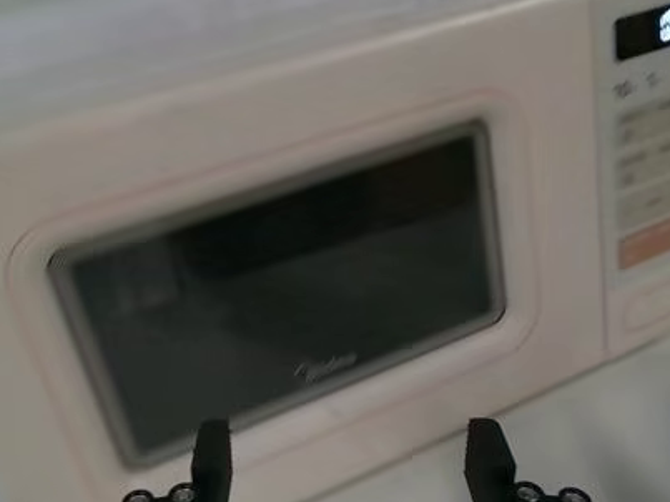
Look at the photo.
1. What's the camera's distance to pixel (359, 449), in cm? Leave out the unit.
37.4
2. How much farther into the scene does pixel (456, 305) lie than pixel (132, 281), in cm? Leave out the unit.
8.4
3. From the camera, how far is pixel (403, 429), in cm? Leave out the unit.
38.3
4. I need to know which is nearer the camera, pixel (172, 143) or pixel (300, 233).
pixel (172, 143)
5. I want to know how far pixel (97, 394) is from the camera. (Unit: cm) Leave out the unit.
30.3
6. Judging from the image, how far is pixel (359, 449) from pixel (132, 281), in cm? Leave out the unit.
16.4
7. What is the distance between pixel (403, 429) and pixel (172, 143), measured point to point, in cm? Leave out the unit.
21.2
